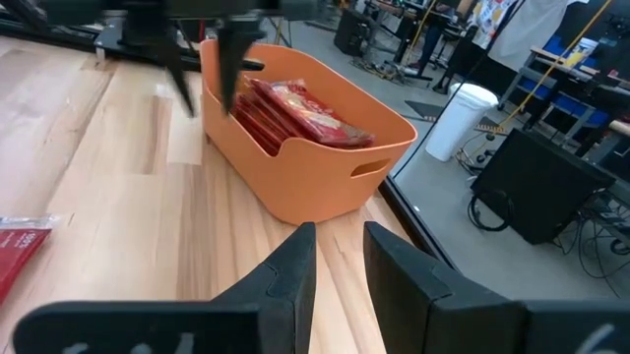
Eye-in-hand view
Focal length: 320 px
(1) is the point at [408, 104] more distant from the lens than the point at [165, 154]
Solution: Yep.
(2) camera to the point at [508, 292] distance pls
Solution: Roughly 1.61 m.
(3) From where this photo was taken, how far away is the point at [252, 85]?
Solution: Roughly 0.46 m.
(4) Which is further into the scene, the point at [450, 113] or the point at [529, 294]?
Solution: The point at [450, 113].
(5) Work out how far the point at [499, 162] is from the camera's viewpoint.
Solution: Roughly 2.19 m.
